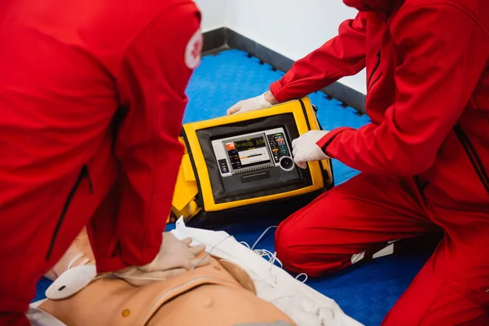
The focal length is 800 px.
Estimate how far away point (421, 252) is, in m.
2.186
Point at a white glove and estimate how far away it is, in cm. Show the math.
Location: (166, 262)
Edges: (117, 276), (204, 245)
Size in the image = √((204 - 117)² + (276 - 245)²) = 92 px
Physical size ≈ 19.8 cm
Distance from the camera = focal length × physical size / size in the image = 800 × 19.8 / 92 = 172.2 cm
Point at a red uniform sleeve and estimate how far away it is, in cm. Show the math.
Location: (151, 131)
Edges: (129, 263), (174, 6)
Size in the image = √((174 - 129)² + (263 - 6)²) = 261 px
Physical size ≈ 48.8 cm
Distance from the camera = focal length × physical size / size in the image = 800 × 48.8 / 261 = 149.6 cm
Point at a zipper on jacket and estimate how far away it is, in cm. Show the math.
Location: (67, 205)
Edges: (46, 259), (87, 166)
Size in the image = √((87 - 46)² + (259 - 166)²) = 102 px
Physical size ≈ 19.3 cm
Distance from the camera = focal length × physical size / size in the image = 800 × 19.3 / 102 = 151.4 cm
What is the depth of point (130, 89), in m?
1.427
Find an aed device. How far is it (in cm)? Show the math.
Location: (247, 166)
Edges: (174, 194), (319, 129)
Size in the image = √((319 - 174)² + (194 - 129)²) = 159 px
Physical size ≈ 43.9 cm
Distance from the camera = focal length × physical size / size in the image = 800 × 43.9 / 159 = 220.9 cm
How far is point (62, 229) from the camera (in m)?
1.521
